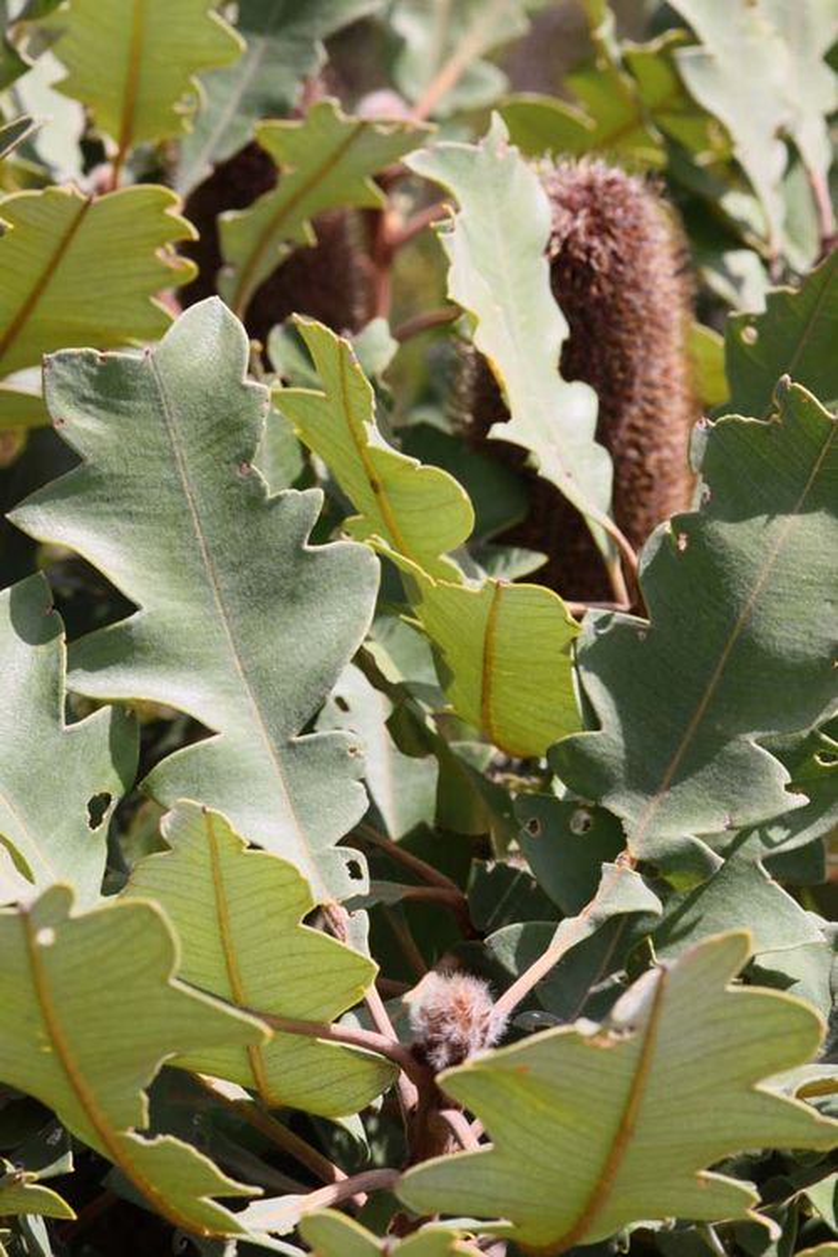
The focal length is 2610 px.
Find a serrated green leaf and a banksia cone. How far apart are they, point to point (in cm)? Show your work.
Serrated green leaf: pixel (210, 585), depth ≈ 49.8 cm
Banksia cone: pixel (615, 361), depth ≈ 63.2 cm
Offset across the image ≈ 10.4 cm
Depth offset = 63.2 − 49.8 = 13.4 cm
Straight-line distance = √(offset across the image² + depth offset²) = √(10.4² + 13.4²) = 17.0 cm
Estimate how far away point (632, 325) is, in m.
0.634
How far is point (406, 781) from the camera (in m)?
0.570
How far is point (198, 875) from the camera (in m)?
0.448
